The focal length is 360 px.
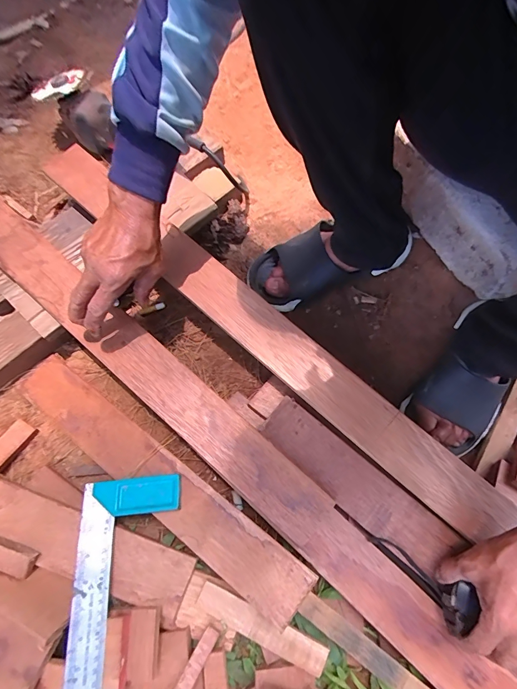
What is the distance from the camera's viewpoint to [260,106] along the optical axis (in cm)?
72.6

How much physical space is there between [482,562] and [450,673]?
0.477 ft

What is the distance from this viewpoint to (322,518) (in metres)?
0.390

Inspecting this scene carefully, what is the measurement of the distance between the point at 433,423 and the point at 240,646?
1.166 ft

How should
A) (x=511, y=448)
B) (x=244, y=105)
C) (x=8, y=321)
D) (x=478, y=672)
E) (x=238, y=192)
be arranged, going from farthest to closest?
(x=244, y=105) > (x=238, y=192) > (x=8, y=321) > (x=511, y=448) > (x=478, y=672)

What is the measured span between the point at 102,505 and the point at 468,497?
1.381 feet

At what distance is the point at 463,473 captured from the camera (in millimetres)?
391

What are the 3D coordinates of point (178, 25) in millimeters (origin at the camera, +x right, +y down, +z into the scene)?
(-62, -252, 319)

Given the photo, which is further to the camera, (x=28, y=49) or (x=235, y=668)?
(x=28, y=49)

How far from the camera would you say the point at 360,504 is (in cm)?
40.8

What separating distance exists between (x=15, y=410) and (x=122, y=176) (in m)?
0.338

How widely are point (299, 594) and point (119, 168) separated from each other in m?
0.475

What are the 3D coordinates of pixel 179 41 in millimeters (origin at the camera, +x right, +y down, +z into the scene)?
(-63, -245, 325)

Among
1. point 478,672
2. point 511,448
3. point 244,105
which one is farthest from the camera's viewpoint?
point 244,105

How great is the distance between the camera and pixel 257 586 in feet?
1.199

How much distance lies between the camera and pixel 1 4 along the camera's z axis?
858 millimetres

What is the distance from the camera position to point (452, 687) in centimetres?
33.4

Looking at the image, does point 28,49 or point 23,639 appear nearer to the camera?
point 23,639

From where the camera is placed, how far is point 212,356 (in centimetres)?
52.6

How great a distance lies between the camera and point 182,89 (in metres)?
0.346

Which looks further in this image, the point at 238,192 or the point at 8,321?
the point at 238,192

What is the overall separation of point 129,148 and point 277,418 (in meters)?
0.330

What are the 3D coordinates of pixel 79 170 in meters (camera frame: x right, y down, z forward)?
(-0.255, -0.245, 0.561)
